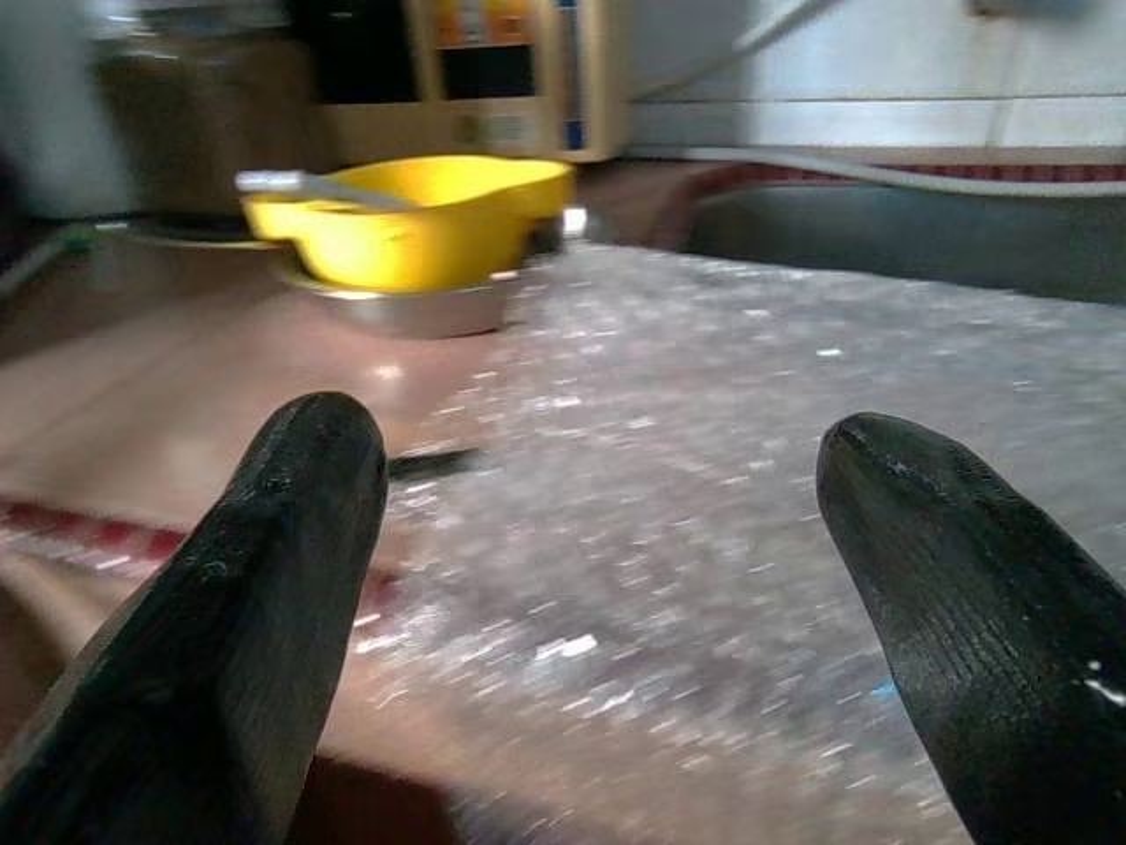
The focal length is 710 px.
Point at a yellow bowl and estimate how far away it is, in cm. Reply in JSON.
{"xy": [479, 203], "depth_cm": 30.3}
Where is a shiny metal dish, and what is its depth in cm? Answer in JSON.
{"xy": [460, 312], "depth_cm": 30.0}
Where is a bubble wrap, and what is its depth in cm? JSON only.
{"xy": [623, 650], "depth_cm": 15.3}
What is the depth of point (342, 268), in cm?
30.2
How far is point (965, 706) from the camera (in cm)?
6.9
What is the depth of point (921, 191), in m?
0.514
